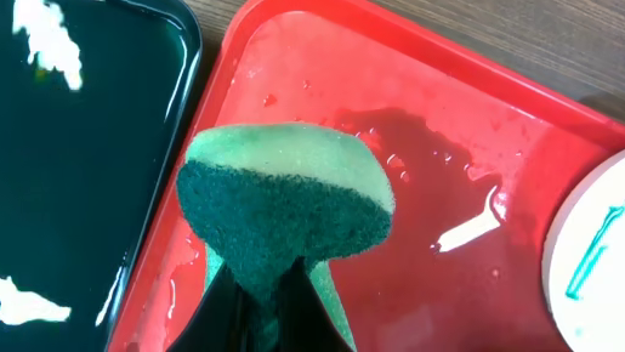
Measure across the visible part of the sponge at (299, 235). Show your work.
Real span ≈ 4.1 cm
Endpoints: (200, 239), (388, 233)
Span in the image = sqrt((388 - 200)^2 + (239 - 233)^2) = 188 px
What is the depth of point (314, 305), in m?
0.068
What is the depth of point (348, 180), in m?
0.082
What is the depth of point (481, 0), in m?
0.254
